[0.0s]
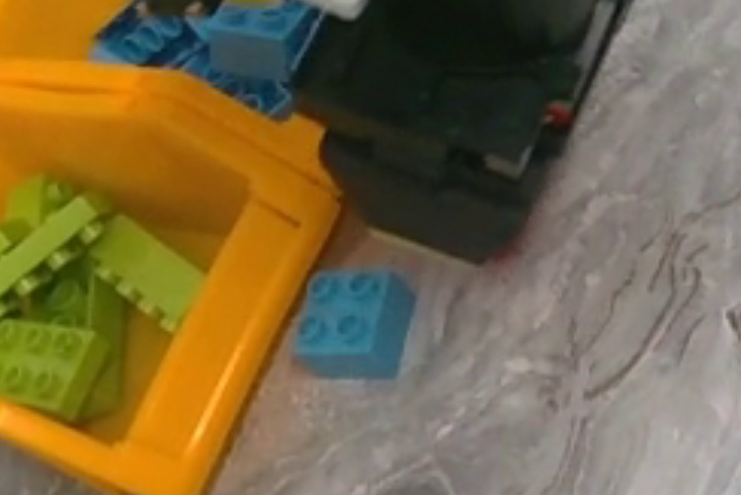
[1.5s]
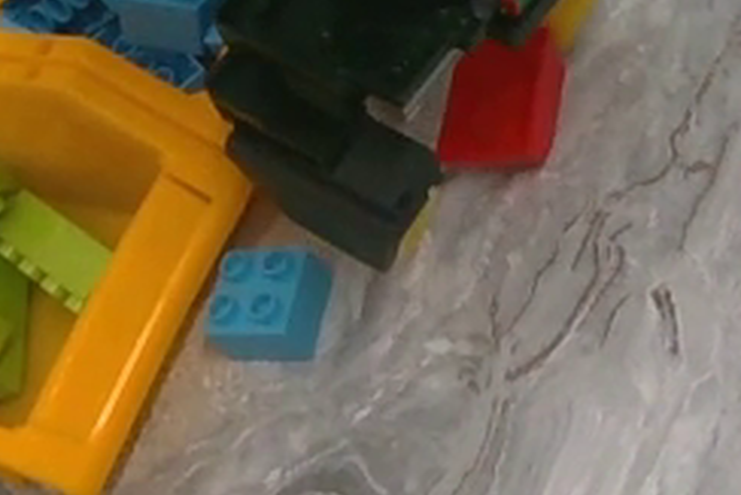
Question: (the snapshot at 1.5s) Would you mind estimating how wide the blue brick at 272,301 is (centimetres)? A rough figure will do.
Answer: 4 centimetres.

